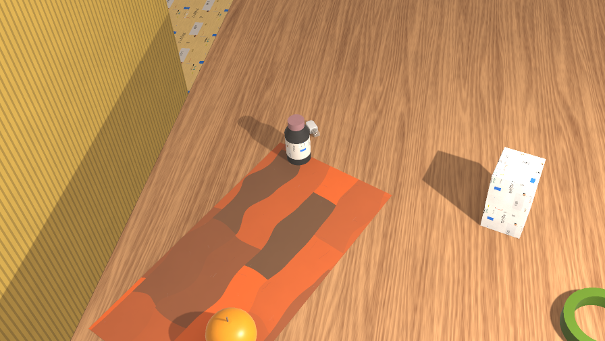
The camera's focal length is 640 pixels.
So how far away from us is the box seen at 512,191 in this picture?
985mm.
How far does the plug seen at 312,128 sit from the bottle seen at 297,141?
103mm.
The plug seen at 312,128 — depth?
1239mm.
